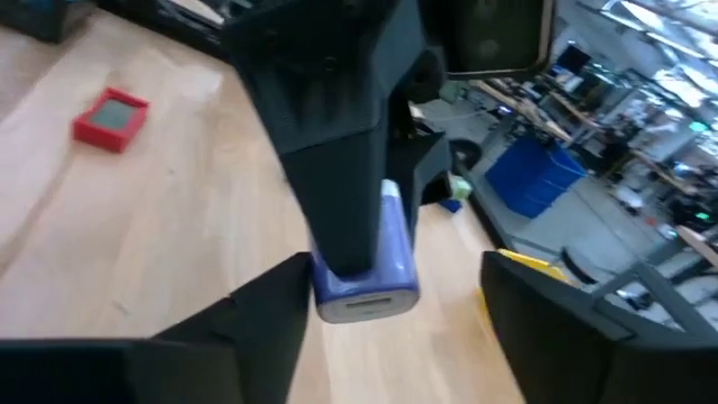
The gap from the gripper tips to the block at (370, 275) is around 18 mm.
